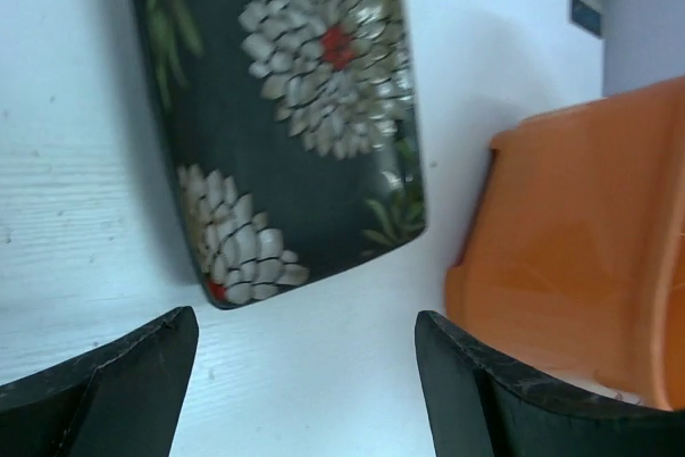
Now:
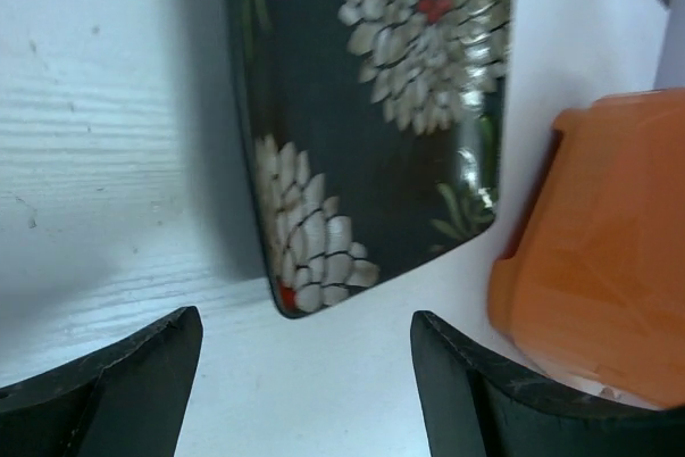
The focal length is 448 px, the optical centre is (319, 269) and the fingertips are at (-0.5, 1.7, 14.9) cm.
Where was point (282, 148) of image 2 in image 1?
[208, 175]
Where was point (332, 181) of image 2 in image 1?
[258, 199]
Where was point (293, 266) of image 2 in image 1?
[225, 268]
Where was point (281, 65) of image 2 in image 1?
[200, 111]
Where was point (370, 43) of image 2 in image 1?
[282, 90]
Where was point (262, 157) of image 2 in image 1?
[186, 181]
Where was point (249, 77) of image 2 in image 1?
[168, 121]
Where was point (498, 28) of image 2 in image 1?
[399, 68]
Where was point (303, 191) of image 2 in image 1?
[232, 209]
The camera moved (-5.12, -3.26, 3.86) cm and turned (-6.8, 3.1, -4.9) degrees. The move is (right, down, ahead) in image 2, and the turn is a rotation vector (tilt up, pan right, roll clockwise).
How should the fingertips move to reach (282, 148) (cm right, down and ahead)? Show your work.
In image 1: (208, 175)
Lens distortion: small
Corrected for the turn = (208, 175) rotated by (6.8, -3.1, 4.9) degrees = (189, 105)
Parallax in x = 189 - 282 = -93 px
Pixels from centre = 189 - 319 = -130 px
Depth = (focal length * move right - pixels from centre * move ahead) / parallax = (448 * (-5.12) - (-130) * 3.86) / (-93) = (-2293.76 - (-501.8)) / (-93) = -1791.96 / (-93) = 19.3 cm
Right of the camera = (x - centre x) * depth / focal length = (282 - 319) * 19.3 / 448 = -1.6 cm
Down from the camera = (y - centre y) * depth / focal length = (148 - 269) * 19.3 / 448 = -5.2 cm
From the fingertips = (right, down, depth) - fingertips = (-1.6, -5.2, 19.3) - (-0.5, 1.7, 14.9) = (-1.1, -6.9, 4.4) cm
Would the fingertips close on that exact spot? no
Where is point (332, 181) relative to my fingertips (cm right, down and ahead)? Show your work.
In image 1: (258, 199)
Lens distortion: small
Corrected for the turn = (258, 199) rotated by (6.8, -3.1, 4.9) degrees = (240, 136)
Parallax in x = 240 - 332 = -92 px
Pixels from centre = 240 - 319 = -79 px
Depth = (focal length * move right - pixels from centre * move ahead) / parallax = (448 * (-5.12) - (-79) * 3.86) / (-92) = (-2293.76 - (-304.94)) / (-92) = -1988.82 / (-92) = 21.6 cm
Right of the camera = (x - centre x) * depth / focal length = (332 - 319) * 21.6 / 448 = 0.6 cm
Down from the camera = (y - centre y) * depth / focal length = (181 - 269) * 21.6 / 448 = -4.2 cm
From the fingertips = (right, down, depth) - fingertips = (0.6, -4.2, 21.6) - (-0.5, 1.7, 14.9) = (1.1, -5.9, 6.7) cm
Would the fingertips close on that exact spot? no
